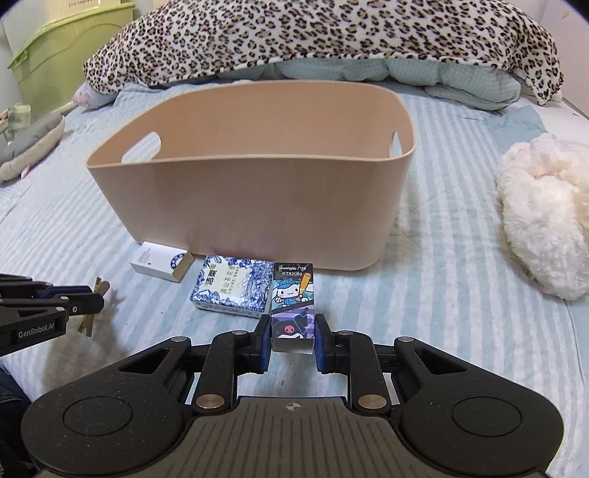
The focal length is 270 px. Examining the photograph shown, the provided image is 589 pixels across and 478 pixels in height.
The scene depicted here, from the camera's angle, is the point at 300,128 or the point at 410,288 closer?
the point at 410,288

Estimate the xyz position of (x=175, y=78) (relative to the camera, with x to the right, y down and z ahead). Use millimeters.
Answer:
(-361, -554, 659)

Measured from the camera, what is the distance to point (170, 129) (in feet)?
1.045

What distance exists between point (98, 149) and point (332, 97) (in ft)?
0.882

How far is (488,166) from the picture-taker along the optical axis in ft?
1.141

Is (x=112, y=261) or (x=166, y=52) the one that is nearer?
(x=112, y=261)

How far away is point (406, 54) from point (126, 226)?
0.667 meters

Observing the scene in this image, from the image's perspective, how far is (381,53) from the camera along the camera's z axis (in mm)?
494

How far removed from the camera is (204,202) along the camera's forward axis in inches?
7.39

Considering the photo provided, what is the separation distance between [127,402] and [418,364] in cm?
8.0

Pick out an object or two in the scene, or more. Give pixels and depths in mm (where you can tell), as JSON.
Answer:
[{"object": "green plastic bin", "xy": [70, 51]}, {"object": "fluffy white plush", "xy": [544, 217]}, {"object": "leopard-print blanket", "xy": [313, 33], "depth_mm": 495}, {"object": "small cartoon-printed box", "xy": [292, 301], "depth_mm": 131}]

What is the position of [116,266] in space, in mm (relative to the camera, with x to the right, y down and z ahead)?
(-193, 8, 259)

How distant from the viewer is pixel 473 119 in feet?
1.527

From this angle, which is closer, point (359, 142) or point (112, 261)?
point (112, 261)

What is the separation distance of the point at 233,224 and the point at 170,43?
0.798 m

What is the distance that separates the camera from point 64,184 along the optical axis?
389 millimetres

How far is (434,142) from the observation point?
0.389m

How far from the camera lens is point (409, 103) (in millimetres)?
495
